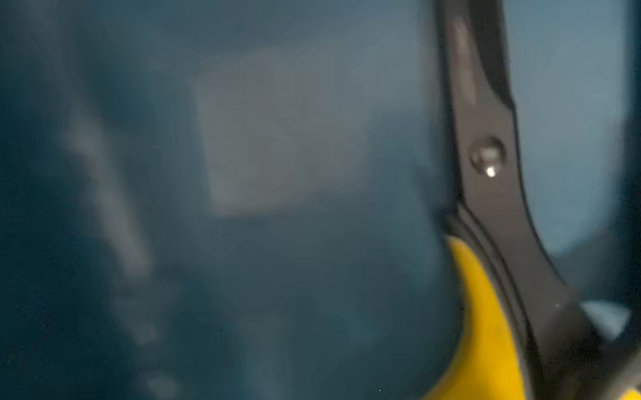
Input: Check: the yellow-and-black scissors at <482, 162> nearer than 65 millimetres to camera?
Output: no
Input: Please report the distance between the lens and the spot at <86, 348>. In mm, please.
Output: 105 millimetres
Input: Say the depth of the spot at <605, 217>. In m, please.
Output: 0.095 metres
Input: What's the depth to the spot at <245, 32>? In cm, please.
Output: 10.5 centimetres
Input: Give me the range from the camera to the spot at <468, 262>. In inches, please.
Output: 3.8 inches
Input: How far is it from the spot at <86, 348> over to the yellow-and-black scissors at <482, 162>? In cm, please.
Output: 8.2 centimetres
